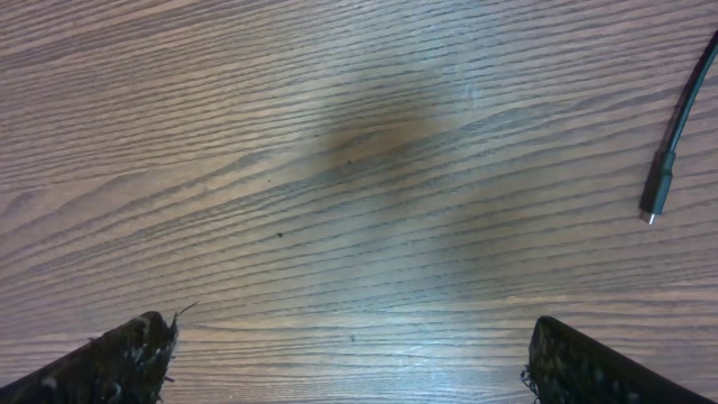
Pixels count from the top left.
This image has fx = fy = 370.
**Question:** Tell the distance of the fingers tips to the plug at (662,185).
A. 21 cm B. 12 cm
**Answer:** A

